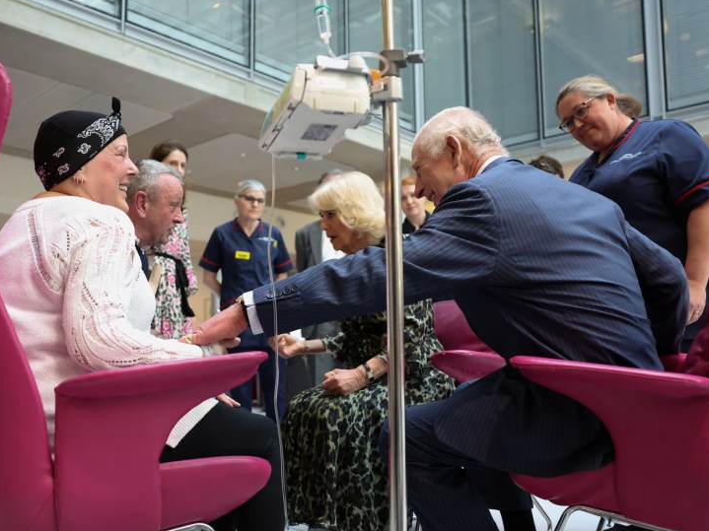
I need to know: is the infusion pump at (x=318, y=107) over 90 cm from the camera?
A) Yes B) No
A) Yes
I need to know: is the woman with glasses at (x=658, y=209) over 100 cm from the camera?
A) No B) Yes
B) Yes
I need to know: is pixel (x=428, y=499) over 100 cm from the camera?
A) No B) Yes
B) Yes
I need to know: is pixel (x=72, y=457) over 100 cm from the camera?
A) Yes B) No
A) Yes
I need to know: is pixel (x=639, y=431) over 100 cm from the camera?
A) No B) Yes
B) Yes
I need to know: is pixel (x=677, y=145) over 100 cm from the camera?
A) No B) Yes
B) Yes
